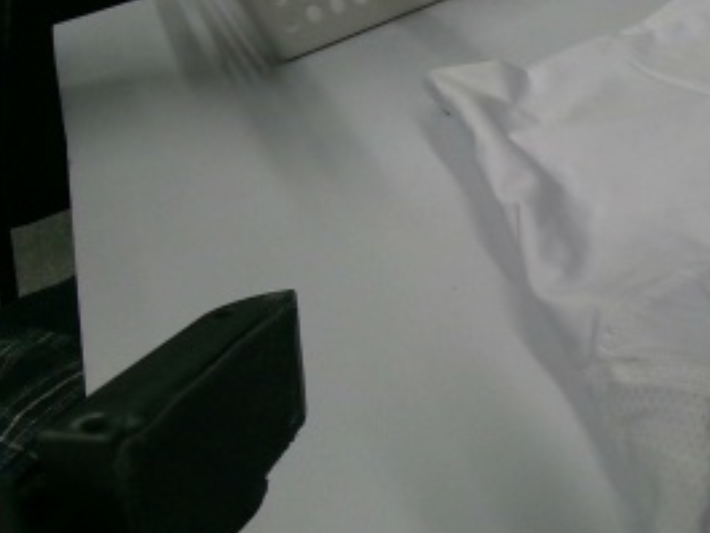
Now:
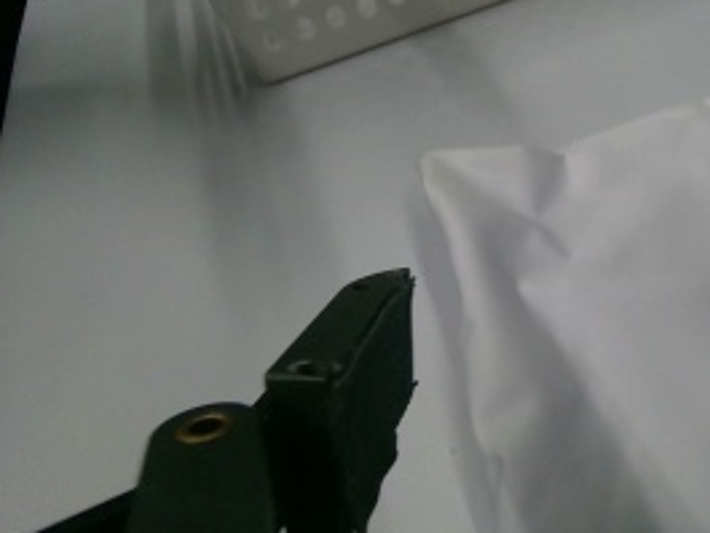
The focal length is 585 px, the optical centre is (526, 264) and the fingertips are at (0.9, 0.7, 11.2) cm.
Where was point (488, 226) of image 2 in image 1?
[484, 104]
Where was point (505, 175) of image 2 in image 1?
[488, 80]
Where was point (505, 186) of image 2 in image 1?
[489, 85]
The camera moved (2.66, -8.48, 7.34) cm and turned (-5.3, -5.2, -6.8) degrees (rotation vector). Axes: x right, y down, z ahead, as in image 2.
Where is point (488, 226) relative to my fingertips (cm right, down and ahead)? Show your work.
Match in image 1: (484, 104)
Lens distortion: small
Without the rotation = (484, 104) rotated by (5.3, 5.2, 6.8) degrees = (560, 44)
Shift in y = 44 - 226 = -182 px
Pixels from centre = 44 - 264 = -220 px
Depth = (focal length * move down - pixels from centre * move ahead) / shift = (585 * (-8.48) - (-220) * 7.34) / (-182) = (-4960.8 - (-1614.8)) / (-182) = -3346 / (-182) = 18.4 cm
Right of the camera = (x - centre x) * depth / focal length = (488 - 526) * 18.4 / 585 = -1.2 cm
Down from the camera = (y - centre y) * depth / focal length = (226 - 264) * 18.4 / 585 = -1.2 cm
From the fingertips = (right, down, depth) - fingertips = (-1.2, -1.2, 18.4) - (0.9, 0.7, 11.2) = (-2.1, -1.9, 7.2) cm
Between the fingers? no
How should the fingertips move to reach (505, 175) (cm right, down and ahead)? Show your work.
Match in image 1: (488, 80)
Lens distortion: small
Without the rotation = (488, 80) rotated by (5.3, 5.2, 6.8) degrees = (567, 19)
Shift in y = 19 - 175 = -156 px
Pixels from centre = 19 - 264 = -245 px
Depth = (focal length * move down - pixels from centre * move ahead) / shift = (585 * (-8.48) - (-245) * 7.34) / (-156) = (-4960.8 - (-1798.3)) / (-156) = -3162.5 / (-156) = 20.3 cm
Right of the camera = (x - centre x) * depth / focal length = (505 - 526) * 20.3 / 585 = -0.7 cm
Down from the camera = (y - centre y) * depth / focal length = (175 - 264) * 20.3 / 585 = -3.1 cm
From the fingertips = (right, down, depth) - fingertips = (-0.7, -3.1, 20.3) - (0.9, 0.7, 11.2) = (-1.6, -3.8, 9.1) cm
Between the fingers? no
